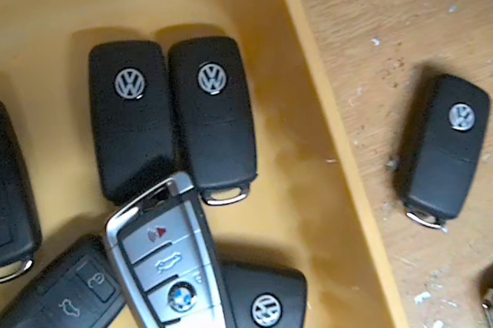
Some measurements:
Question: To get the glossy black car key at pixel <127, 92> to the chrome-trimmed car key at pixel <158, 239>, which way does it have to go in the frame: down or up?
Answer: down

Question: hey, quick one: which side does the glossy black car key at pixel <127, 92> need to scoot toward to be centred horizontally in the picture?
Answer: right

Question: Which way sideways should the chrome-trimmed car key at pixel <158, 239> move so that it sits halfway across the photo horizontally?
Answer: right

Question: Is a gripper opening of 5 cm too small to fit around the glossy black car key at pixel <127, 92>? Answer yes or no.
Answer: no

